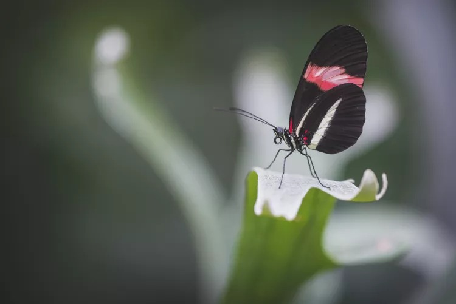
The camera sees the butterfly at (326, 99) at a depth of 22.2 cm.
